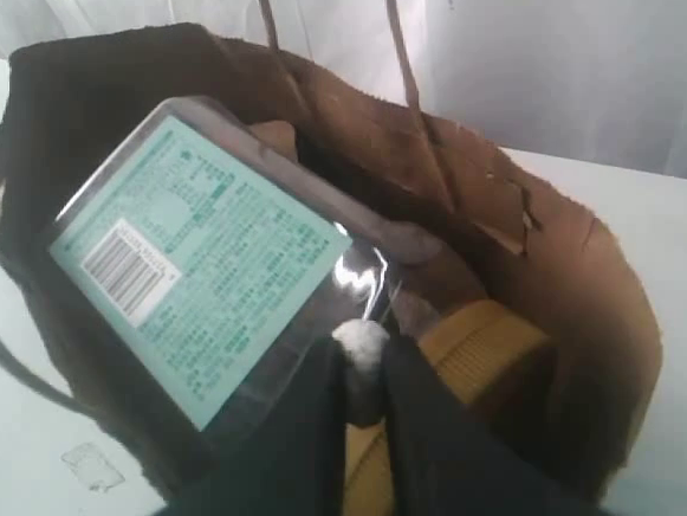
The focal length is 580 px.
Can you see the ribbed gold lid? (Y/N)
Y.
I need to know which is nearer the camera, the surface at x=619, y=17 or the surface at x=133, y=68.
That would be the surface at x=133, y=68.
